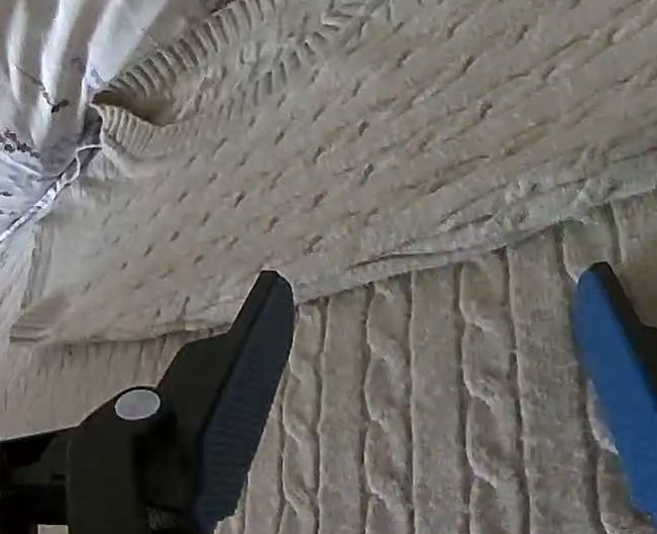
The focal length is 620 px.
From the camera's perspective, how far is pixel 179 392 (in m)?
0.092

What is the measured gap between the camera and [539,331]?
4.89 inches

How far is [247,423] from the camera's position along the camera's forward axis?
0.098 meters

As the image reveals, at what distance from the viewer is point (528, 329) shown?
12.6 centimetres

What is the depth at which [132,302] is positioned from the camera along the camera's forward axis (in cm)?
25.9

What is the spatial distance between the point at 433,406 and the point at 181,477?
7.1 cm

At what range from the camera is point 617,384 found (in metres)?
0.090

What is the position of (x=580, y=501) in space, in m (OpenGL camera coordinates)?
(0.043, -0.045, -0.102)

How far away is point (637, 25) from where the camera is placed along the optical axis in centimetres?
13.6

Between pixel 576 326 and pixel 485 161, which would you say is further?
pixel 485 161

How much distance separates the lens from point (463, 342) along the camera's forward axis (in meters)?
0.137

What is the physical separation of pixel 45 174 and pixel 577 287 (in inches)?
16.42

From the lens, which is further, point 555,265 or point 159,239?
point 159,239

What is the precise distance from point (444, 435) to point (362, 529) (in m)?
0.030

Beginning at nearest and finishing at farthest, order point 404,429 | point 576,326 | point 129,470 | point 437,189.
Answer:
point 129,470 < point 576,326 < point 404,429 < point 437,189

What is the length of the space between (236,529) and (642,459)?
0.116m

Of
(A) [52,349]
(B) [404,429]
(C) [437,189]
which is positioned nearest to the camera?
(B) [404,429]

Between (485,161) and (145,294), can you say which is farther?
(145,294)

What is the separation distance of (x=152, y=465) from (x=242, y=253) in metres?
0.141

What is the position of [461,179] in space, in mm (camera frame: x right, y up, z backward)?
(35, 23, -160)

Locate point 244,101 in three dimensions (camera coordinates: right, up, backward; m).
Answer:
(-0.040, 0.075, -0.282)

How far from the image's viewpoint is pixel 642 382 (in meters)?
0.080
